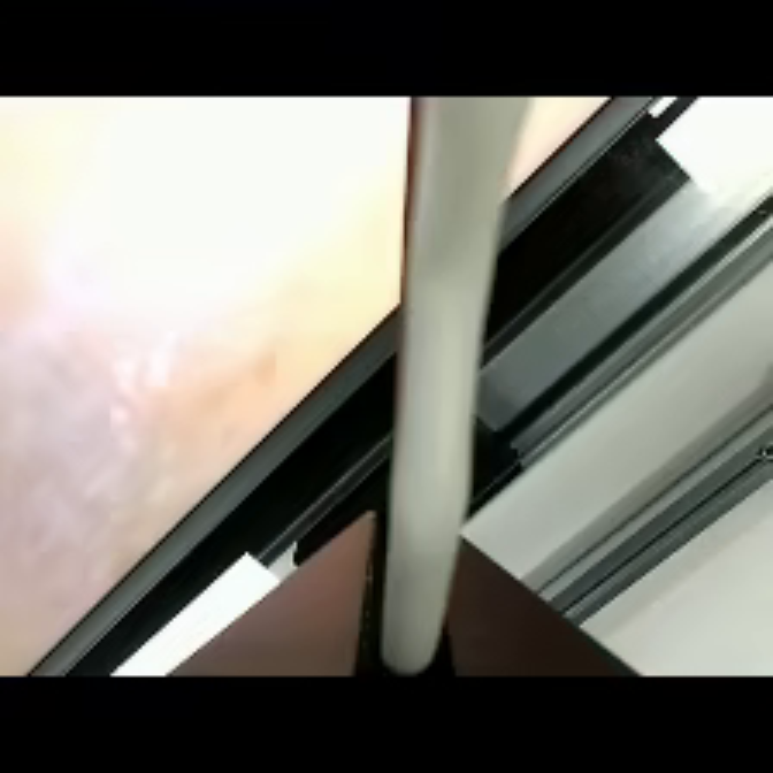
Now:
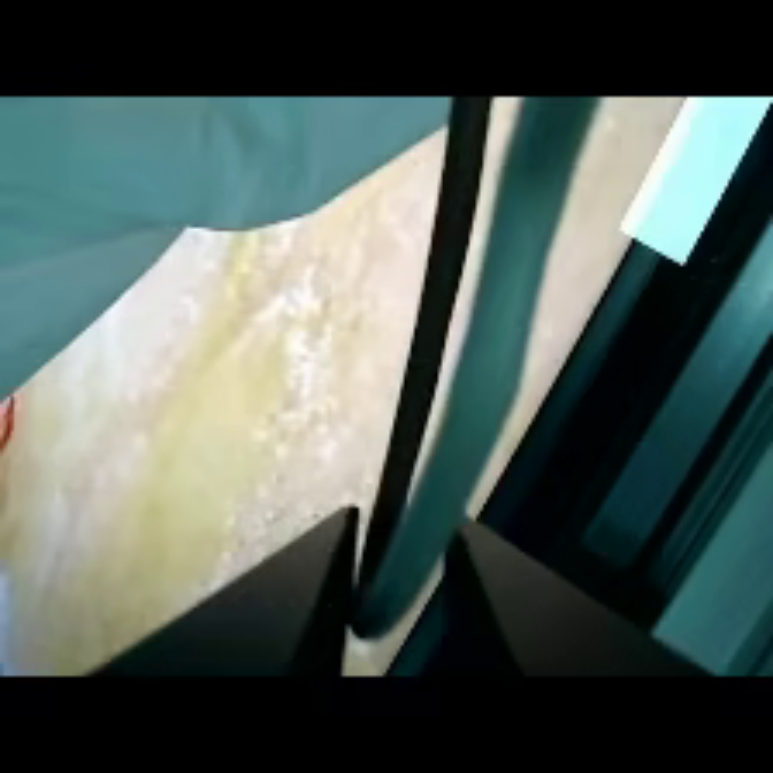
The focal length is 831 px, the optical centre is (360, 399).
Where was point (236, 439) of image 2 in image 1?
[131, 211]
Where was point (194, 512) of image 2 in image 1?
[74, 276]
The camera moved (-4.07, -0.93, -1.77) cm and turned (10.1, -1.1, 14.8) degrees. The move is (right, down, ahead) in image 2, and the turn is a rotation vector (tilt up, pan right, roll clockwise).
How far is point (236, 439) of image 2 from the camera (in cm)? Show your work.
In image 1: (131, 211)
Lens distortion: small
Without the rotation = (131, 211) rotated by (-10.1, 1.1, -14.8) degrees = (131, 420)
Disparity in x = 131 - 236 = -105 px
Pixels from centre = 131 - 360 = -229 px
Depth = (focal length * move right - pixels from centre * move ahead) / disparity = (831 * (-4.07) - (-229) * (-1.77)) / (-105) = (-3382.17 - 405.33) / (-105) = -3787.5 / (-105) = 36.1 cm
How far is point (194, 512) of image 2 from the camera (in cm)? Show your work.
In image 1: (74, 276)
Lens distortion: small
Without the rotation = (74, 276) rotated by (-10.1, 1.1, -14.8) degrees = (89, 496)
Disparity in x = 89 - 194 = -105 px
Pixels from centre = 89 - 360 = -271 px
Depth = (focal length * move right - pixels from centre * move ahead) / disparity = (831 * (-4.07) - (-271) * (-1.77)) / (-105) = (-3382.17 - 479.67) / (-105) = -3861.84 / (-105) = 36.8 cm
